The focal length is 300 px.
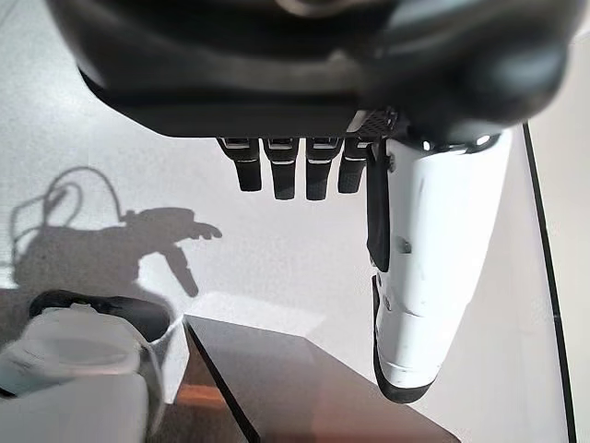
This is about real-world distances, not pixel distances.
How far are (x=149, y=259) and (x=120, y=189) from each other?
0.13m

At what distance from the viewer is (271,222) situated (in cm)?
66.8

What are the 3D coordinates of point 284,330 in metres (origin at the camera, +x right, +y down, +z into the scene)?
(-0.039, 0.241, 0.636)

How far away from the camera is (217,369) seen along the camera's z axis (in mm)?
329

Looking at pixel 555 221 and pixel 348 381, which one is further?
pixel 555 221

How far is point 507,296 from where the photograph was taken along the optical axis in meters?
1.22

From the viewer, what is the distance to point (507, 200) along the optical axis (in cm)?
140.5

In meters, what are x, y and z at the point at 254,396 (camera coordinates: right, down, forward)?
(-0.046, 0.173, 0.289)

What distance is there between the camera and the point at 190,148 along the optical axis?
0.60m

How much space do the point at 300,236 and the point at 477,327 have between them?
2.621ft

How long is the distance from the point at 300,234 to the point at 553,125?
5.536ft

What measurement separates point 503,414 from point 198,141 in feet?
4.36

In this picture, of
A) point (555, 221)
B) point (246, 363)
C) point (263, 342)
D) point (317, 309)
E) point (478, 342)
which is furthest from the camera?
point (555, 221)

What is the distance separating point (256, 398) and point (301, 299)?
0.39 m

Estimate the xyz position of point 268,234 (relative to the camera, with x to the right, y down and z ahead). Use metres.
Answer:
(-0.075, 0.038, 0.658)

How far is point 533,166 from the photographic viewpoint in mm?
1614

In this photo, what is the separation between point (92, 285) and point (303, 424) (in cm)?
39.7

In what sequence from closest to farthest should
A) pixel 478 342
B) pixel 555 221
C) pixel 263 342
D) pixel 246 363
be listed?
1. pixel 246 363
2. pixel 263 342
3. pixel 478 342
4. pixel 555 221

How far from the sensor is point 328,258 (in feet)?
2.41

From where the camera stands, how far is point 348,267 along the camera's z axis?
766 millimetres

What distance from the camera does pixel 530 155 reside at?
1.64 meters

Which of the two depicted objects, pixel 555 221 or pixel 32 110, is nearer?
pixel 32 110

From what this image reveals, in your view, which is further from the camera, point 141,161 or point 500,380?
point 500,380
